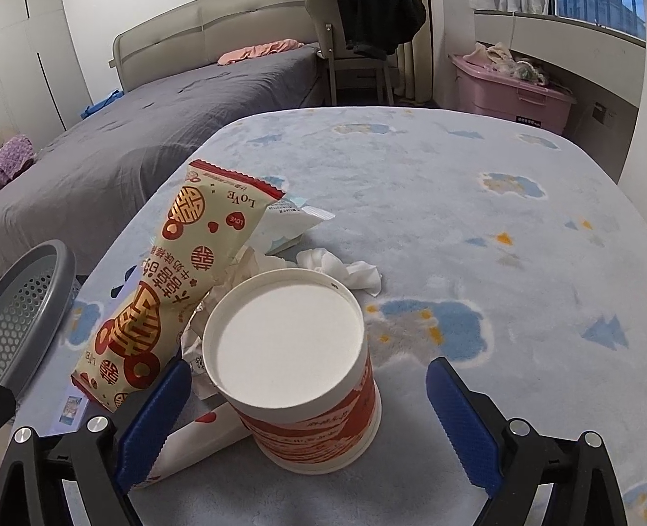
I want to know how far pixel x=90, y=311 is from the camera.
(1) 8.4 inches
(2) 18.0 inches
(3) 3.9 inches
1

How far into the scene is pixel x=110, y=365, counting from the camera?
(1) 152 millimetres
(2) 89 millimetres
2

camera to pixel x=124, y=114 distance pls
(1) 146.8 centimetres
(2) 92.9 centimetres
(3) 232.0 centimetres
2

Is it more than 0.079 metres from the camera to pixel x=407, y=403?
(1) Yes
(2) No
1

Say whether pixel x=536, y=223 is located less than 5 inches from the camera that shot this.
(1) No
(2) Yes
1

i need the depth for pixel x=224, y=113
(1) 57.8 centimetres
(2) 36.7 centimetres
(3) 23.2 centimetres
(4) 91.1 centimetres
1

